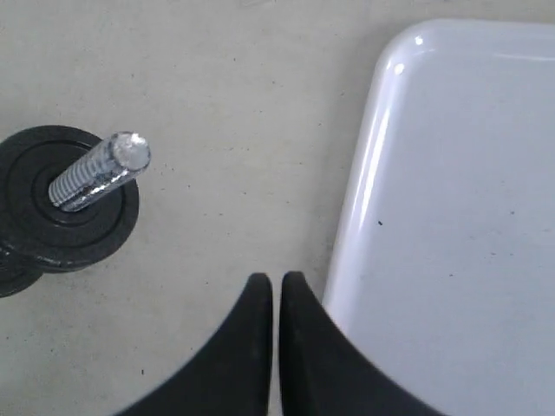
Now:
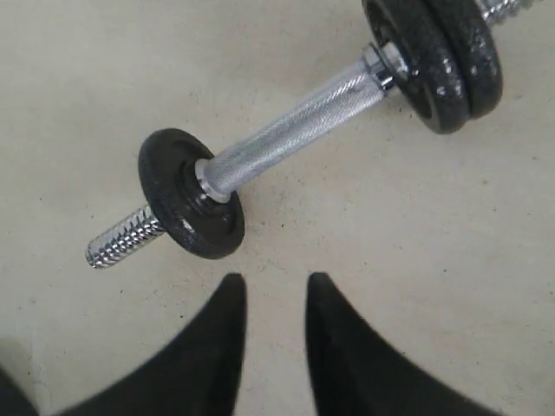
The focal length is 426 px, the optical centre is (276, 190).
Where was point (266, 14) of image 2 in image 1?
[69, 91]
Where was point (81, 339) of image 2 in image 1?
out of view
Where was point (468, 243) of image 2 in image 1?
[217, 260]
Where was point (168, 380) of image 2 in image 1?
on the gripper
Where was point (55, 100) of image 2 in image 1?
out of view
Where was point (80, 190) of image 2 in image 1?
out of view
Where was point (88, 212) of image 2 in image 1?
out of view
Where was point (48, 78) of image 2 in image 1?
out of view
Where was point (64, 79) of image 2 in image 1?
out of view
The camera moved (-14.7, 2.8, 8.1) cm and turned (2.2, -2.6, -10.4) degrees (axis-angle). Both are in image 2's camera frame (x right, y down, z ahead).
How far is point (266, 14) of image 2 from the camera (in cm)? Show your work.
Match in image 1: (69, 91)
Lens distortion: small
With the camera's turn undone = (69, 91) rotated by (-2.2, 2.6, 10.4) degrees = (113, 77)
Shift in x = 113 - 266 = -153 px
Pixels from centre = 113 - 276 = -163 px
Depth = (focal length · move right - pixels from centre · move ahead) / shift = (426 · (-14.7) - (-163) · 8.1) / (-153) = (-6262.2 - (-1320.3)) / (-153) = -4941.9 / (-153) = 32.3 cm
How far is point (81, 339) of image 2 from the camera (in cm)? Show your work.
Match in image 1: out of view, so can't triangulate
Depth by eye ≈ 38.4 cm
